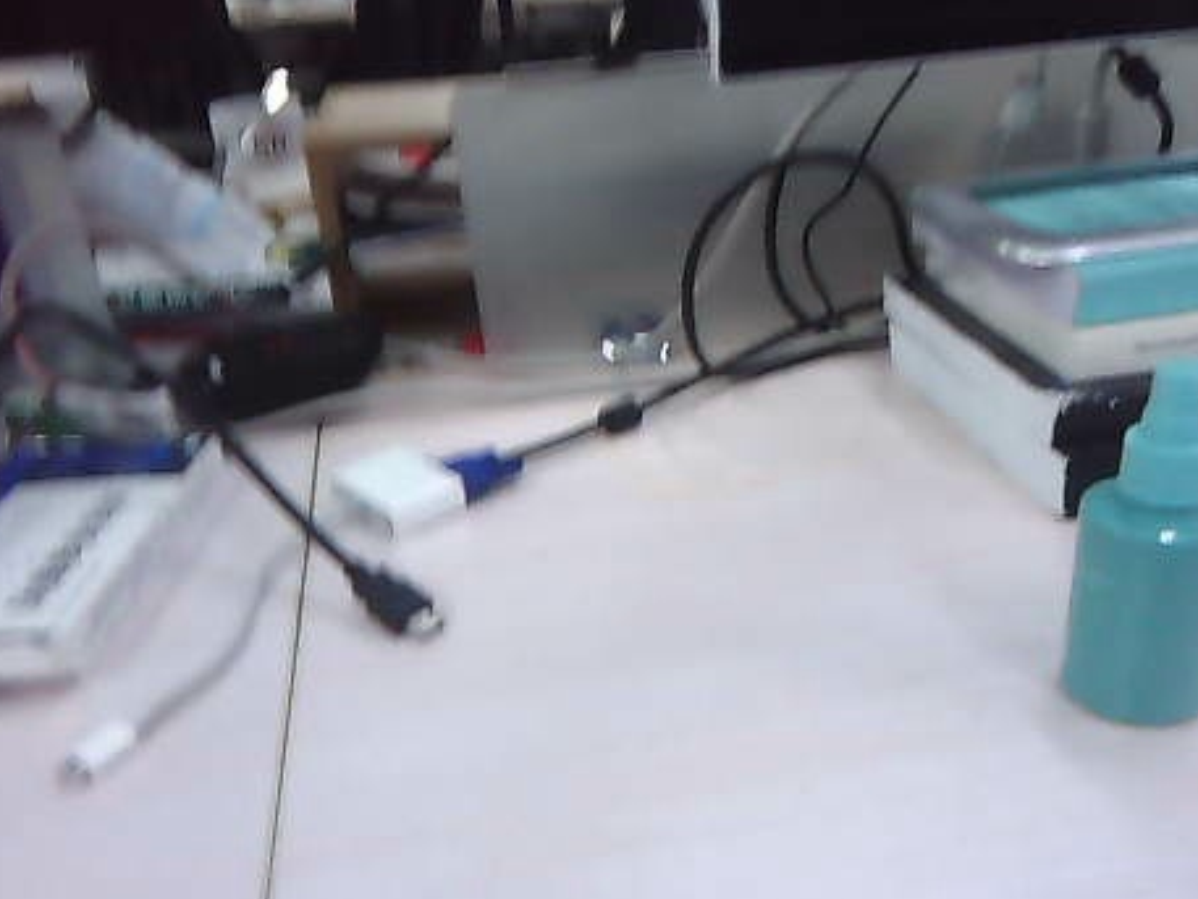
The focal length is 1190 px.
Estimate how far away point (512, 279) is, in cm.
68.0
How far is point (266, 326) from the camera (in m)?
0.675
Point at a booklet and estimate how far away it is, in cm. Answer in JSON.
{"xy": [27, 572], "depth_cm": 47.3}
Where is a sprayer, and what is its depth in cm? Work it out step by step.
Pixel: (1152, 572)
Edges: (1137, 725), (1175, 363)
Span in pixels = sqrt((1175 - 1137)**2 + (725 - 363)**2) = 364 px
True span ~ 11.7 cm
Depth = focal length * true span / span in pixels = 1190 * 11.7 / 364 = 38.2 cm
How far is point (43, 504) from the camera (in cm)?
52.9
